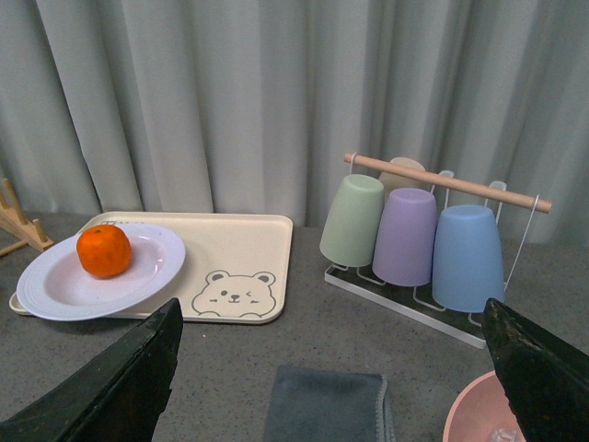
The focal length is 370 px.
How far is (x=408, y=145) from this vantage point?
61.8cm

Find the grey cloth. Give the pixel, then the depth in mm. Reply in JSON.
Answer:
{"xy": [326, 405], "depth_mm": 363}

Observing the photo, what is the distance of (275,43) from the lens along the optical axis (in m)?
0.534

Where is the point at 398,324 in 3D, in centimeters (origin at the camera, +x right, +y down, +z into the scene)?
(13.4, 12.7, 47.0)

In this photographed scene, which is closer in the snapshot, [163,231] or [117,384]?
[117,384]

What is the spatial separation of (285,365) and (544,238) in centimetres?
54.3

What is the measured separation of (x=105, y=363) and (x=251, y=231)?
0.590 metres

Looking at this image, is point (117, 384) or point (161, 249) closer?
point (117, 384)

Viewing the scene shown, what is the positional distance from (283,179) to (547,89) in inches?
17.52

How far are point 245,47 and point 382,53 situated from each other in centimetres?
21.2

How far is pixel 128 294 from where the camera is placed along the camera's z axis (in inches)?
19.50

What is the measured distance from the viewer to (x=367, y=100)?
58.0cm

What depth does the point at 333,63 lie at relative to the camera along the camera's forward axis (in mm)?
565

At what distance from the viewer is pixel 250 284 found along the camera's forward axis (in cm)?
53.5

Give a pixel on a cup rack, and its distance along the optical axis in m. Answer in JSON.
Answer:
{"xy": [450, 180], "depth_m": 0.447}

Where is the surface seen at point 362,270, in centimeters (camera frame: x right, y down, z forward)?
(9.9, 6.6, 54.0)

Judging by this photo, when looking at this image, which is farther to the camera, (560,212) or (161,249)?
(560,212)

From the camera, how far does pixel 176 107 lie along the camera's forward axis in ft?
1.930

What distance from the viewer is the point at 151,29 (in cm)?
52.6
